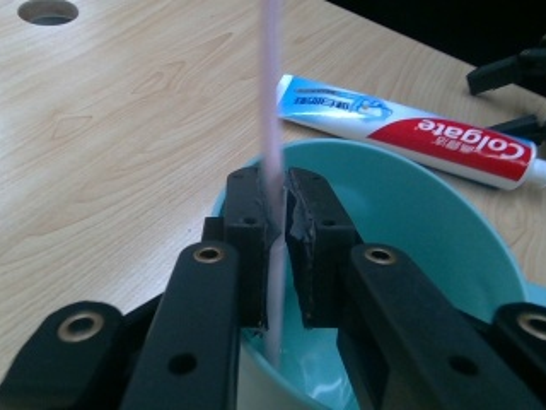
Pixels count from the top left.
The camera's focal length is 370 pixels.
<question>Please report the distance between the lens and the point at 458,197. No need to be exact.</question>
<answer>0.12 meters</answer>
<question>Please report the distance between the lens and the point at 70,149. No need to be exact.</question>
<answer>0.23 meters</answer>
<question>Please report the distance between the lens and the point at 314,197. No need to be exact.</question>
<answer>0.10 meters</answer>
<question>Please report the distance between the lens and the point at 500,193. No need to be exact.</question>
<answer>0.29 meters</answer>
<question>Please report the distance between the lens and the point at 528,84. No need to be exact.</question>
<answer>0.40 meters</answer>
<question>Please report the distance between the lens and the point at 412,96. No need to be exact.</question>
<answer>0.35 meters</answer>
